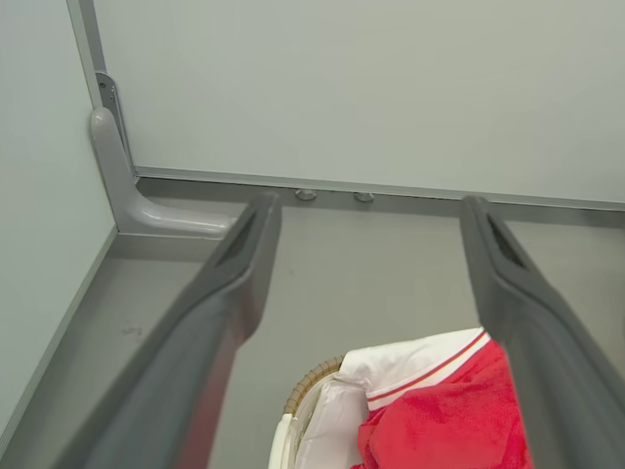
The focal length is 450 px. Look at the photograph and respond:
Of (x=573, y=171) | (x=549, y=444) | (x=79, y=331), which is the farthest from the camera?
(x=573, y=171)

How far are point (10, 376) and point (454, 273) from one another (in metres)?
0.597

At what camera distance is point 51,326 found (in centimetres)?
51.0

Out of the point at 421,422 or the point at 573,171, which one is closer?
the point at 421,422

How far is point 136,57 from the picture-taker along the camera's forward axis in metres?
0.608

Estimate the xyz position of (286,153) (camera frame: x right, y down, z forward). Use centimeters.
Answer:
(-4.1, -13.3, 71.6)

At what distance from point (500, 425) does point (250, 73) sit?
0.529 meters

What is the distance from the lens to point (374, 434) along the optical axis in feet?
1.290

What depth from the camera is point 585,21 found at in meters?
0.547

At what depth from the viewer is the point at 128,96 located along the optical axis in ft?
2.135

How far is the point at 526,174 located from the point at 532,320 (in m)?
0.756

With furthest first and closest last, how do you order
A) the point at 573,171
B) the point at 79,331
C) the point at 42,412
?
1. the point at 573,171
2. the point at 79,331
3. the point at 42,412

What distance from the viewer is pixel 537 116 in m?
0.654

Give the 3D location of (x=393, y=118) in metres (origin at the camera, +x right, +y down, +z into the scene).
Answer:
(0.127, -0.182, 0.664)

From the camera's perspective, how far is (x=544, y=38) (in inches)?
22.31

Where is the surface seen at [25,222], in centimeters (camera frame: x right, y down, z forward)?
(-26.9, -1.2, 43.9)

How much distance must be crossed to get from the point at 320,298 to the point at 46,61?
45.4 cm

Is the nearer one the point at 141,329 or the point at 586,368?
the point at 586,368

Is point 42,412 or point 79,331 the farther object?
point 79,331

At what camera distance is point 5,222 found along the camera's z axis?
16.11 inches

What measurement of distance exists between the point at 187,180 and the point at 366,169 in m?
0.338

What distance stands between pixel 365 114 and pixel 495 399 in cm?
42.9

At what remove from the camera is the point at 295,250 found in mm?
744
